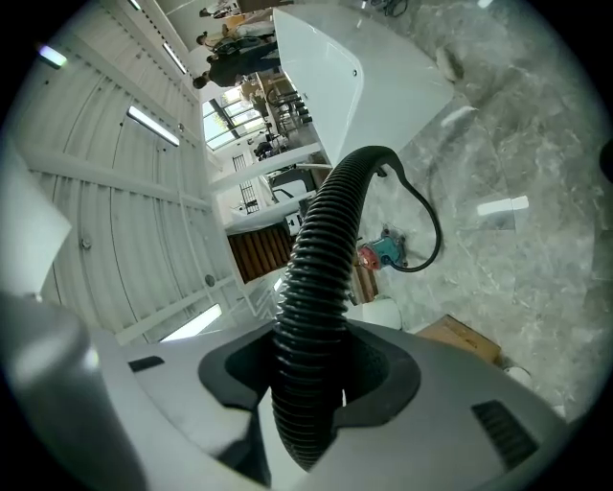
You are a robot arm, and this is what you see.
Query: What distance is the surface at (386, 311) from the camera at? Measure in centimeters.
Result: Seen from the camera, the surface at (386, 311) lies at a depth of 183.6cm.
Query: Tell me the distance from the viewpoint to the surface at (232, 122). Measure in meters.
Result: The surface at (232, 122) is at a depth of 4.670m.
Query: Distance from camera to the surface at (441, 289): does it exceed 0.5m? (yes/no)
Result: yes
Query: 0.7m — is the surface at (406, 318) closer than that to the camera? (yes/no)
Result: no
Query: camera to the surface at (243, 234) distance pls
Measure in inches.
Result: In camera coordinates, the surface at (243, 234) has a depth of 146.1in.
